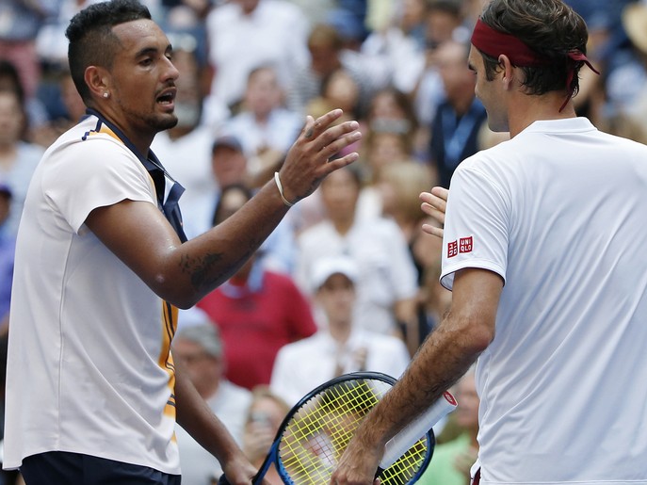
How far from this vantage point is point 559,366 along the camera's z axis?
7.00m

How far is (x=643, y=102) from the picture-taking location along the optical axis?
22.4m

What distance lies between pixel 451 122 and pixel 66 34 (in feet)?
42.7

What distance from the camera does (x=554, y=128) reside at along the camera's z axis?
7.20 metres

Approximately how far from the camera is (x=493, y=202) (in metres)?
6.91

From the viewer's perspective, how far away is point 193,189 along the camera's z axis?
65.7ft

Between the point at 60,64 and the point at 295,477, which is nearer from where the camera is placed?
the point at 295,477

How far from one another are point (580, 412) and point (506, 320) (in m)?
0.35

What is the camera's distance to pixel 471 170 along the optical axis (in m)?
7.01

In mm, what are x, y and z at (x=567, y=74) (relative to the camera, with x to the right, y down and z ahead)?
(688, -473, 7309)

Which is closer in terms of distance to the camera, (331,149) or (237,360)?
(331,149)

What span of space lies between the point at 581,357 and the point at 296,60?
17952 mm

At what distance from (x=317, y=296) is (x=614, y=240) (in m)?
9.50

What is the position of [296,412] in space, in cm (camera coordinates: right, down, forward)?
(-9, 54, 828)

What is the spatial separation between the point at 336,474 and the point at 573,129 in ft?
3.83

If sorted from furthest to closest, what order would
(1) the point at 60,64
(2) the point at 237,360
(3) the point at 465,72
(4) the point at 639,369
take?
(1) the point at 60,64 → (3) the point at 465,72 → (2) the point at 237,360 → (4) the point at 639,369

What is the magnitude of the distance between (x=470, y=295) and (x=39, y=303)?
1392mm

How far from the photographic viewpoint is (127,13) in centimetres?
812

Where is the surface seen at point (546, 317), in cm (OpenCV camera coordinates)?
(61, 20, 703)

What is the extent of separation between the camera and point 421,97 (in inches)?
947

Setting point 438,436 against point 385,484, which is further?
point 438,436

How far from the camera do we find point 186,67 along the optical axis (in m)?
21.3

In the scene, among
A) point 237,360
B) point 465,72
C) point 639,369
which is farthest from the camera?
point 465,72
